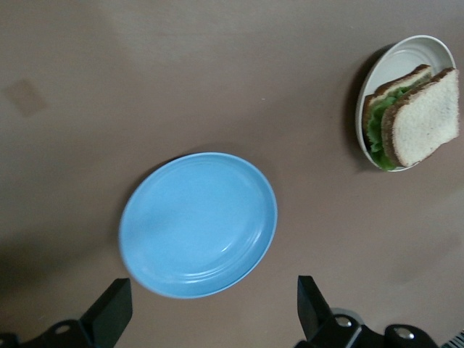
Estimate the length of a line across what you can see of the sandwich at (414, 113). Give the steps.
Actual span ≈ 12.2 cm
Opposite edges: (396, 79), (434, 151)
Span in the image = √((434 − 396)² + (151 − 79)²) = 81 px
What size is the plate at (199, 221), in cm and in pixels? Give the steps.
Actual span ≈ 20.2 cm
Opposite edges: (126, 266), (269, 184)
Span in the image = √((269 − 126)² + (266 − 184)²) = 165 px
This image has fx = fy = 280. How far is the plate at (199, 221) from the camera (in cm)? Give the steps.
Distance from the camera = focal length × actual span / span in the image = 280 × 20.2 / 165 = 34.3 cm
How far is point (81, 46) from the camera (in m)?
0.27
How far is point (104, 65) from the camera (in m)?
0.28
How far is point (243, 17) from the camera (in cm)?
31.7
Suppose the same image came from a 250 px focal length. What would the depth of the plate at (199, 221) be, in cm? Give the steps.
Distance from the camera = focal length × actual span / span in the image = 250 × 20.2 / 165 = 30.6 cm
